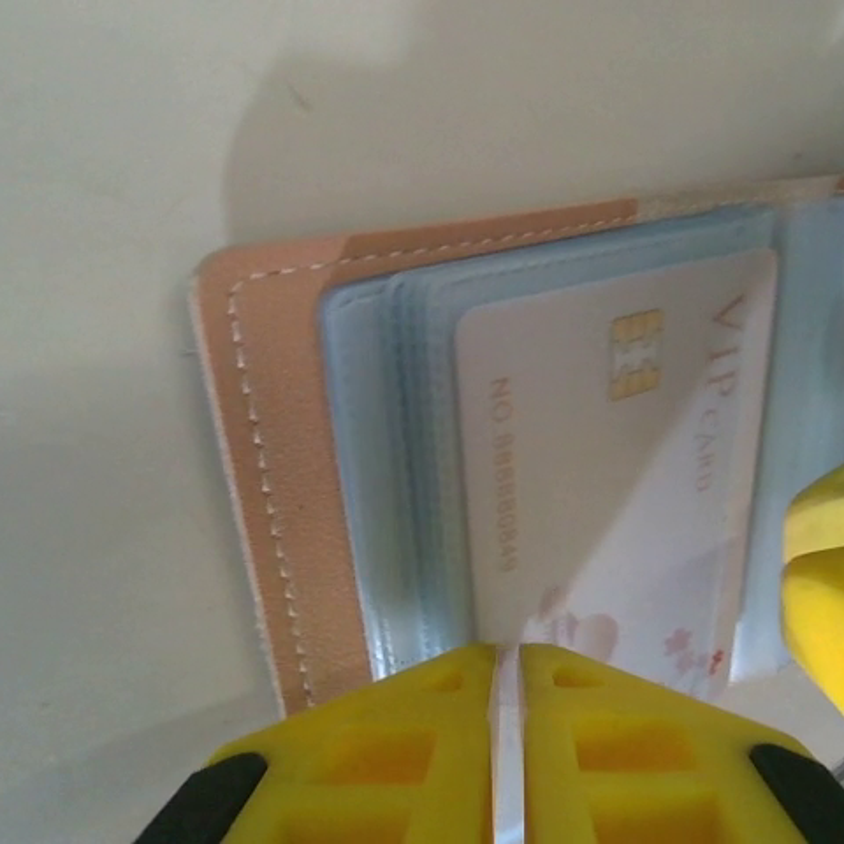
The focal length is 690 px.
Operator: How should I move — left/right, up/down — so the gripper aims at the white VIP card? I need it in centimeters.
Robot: 1.3 to the right, 3.6 up
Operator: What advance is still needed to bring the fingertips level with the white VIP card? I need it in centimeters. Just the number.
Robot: 1.4
